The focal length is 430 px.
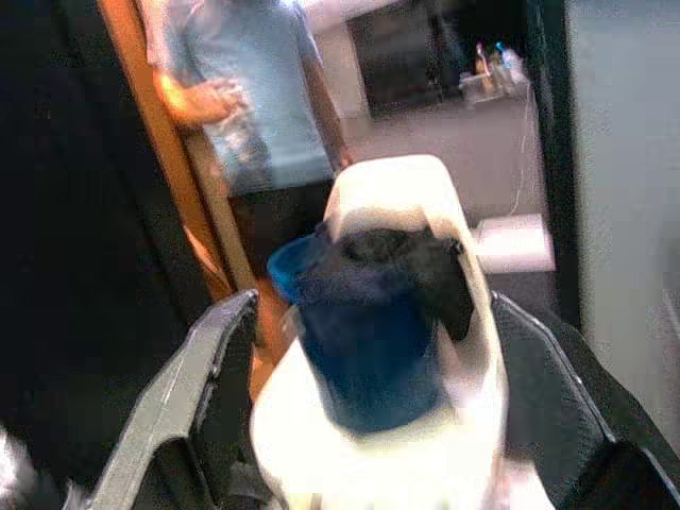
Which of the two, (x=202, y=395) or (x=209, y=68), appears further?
(x=209, y=68)

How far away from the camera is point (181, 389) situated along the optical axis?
7.5 centimetres

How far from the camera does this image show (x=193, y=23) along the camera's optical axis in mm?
1143

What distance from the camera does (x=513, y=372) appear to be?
0.102 m

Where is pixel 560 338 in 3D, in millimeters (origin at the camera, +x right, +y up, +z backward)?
(45, -18, -87)

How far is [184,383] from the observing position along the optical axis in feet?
0.250

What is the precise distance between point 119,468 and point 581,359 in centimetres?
8.2

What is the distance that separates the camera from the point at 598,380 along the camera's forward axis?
0.076 m

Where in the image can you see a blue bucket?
(368,355)

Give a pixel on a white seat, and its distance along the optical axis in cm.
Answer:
(393,186), 88.7 cm

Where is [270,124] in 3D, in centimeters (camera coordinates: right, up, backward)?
(-20.5, 36.8, -126.4)

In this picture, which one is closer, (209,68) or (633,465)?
(633,465)

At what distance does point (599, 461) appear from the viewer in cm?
7.1

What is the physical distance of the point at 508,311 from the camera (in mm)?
106

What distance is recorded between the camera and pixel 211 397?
0.076m

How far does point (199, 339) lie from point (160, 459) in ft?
0.086

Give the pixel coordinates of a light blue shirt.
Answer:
(278,106)

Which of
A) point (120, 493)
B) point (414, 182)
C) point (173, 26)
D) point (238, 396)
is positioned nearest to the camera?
point (120, 493)
